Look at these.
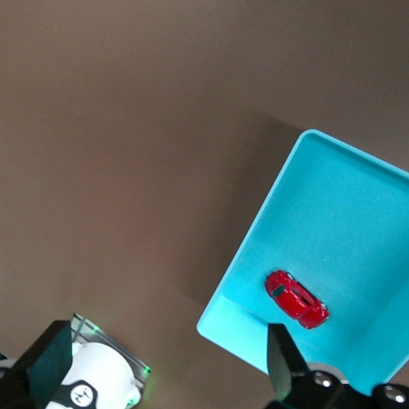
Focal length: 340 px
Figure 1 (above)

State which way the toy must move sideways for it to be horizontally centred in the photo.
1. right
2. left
2

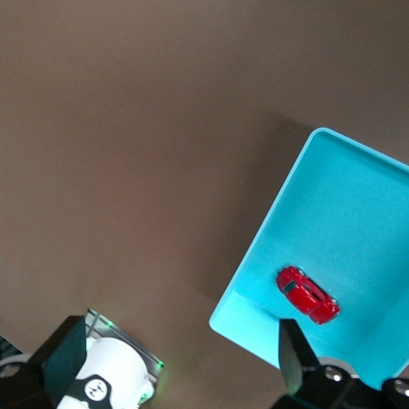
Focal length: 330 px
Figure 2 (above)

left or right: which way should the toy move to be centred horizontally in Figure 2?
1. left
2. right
1

